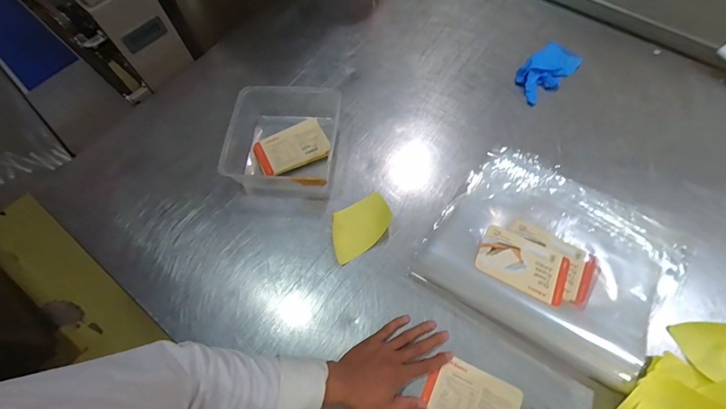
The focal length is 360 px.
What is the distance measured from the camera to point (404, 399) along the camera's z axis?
19.60 inches

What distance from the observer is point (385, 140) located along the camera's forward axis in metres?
0.69

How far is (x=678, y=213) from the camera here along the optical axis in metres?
0.60

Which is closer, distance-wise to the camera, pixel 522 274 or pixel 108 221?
pixel 522 274

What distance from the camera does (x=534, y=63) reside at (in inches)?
28.48

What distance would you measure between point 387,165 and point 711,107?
62.1cm

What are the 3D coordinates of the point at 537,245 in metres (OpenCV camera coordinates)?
(0.269, 0.064, 0.557)

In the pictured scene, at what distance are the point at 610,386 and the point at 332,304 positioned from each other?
0.40 m

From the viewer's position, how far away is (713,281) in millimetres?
558

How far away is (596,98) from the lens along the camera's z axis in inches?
27.70

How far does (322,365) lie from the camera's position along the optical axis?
468mm

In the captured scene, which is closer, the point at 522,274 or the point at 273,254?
the point at 522,274

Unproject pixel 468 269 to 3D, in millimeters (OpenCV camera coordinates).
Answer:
(157, 97, 540)

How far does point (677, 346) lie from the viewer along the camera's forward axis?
1.715 ft

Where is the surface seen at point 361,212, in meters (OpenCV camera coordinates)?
(-0.003, 0.013, 0.616)

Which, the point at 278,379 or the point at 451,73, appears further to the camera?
the point at 451,73

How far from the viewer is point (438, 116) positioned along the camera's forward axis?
2.319 feet

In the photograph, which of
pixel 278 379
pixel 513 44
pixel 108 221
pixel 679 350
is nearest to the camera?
pixel 278 379

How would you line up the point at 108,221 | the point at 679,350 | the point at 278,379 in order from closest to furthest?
the point at 278,379 < the point at 679,350 < the point at 108,221

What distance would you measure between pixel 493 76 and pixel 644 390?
585 millimetres

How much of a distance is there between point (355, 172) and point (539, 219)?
32.1 cm

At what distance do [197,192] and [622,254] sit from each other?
0.72 m

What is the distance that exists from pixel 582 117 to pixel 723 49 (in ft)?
1.01
